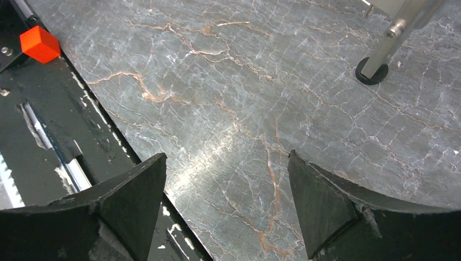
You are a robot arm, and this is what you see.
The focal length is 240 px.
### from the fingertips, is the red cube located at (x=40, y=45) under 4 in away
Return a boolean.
False

